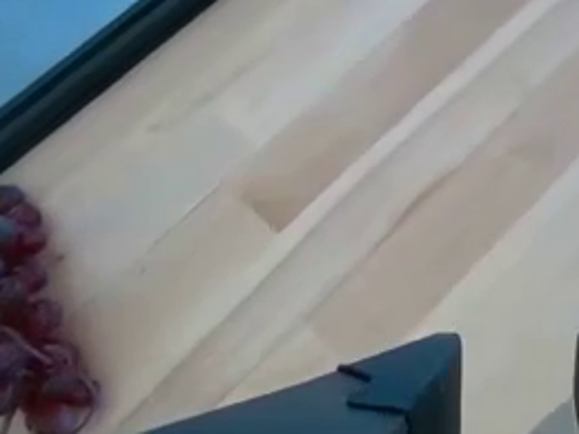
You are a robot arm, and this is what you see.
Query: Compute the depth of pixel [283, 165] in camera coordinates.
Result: about 43.9 centimeters
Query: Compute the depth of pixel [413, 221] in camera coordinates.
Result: about 40.9 centimeters
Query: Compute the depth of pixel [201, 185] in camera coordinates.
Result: about 44.4 centimeters
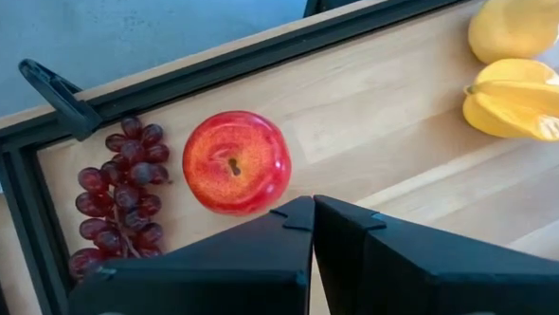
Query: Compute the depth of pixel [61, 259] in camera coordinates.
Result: about 24.2 centimeters
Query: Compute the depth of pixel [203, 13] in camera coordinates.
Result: about 122.5 centimeters
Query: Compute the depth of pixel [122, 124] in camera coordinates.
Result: about 26.0 centimeters
